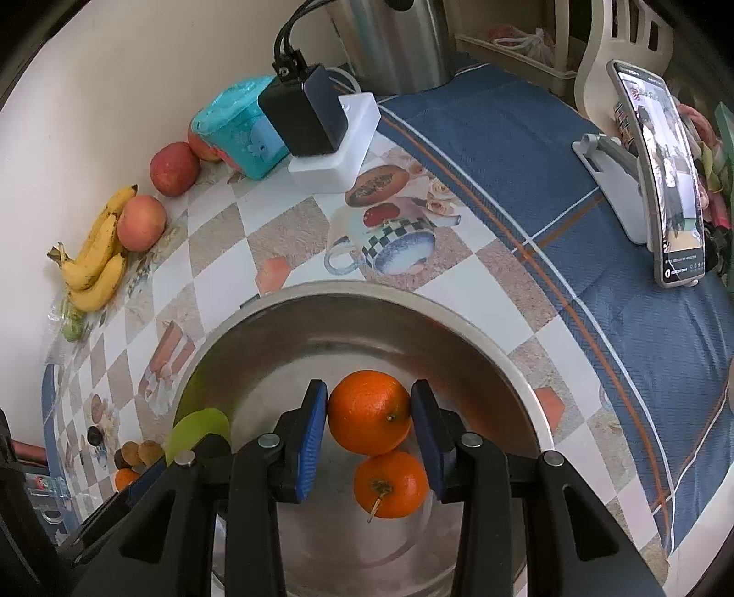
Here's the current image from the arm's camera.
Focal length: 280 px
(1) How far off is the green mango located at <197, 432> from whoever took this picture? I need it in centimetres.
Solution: 12.6 cm
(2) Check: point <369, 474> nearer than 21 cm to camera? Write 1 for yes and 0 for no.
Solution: 1
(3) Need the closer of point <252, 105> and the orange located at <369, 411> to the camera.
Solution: The orange located at <369, 411>
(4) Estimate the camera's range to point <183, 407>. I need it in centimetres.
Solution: 15.5 cm
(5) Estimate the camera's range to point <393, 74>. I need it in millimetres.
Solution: 225 mm
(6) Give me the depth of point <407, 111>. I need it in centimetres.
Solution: 22.7 cm
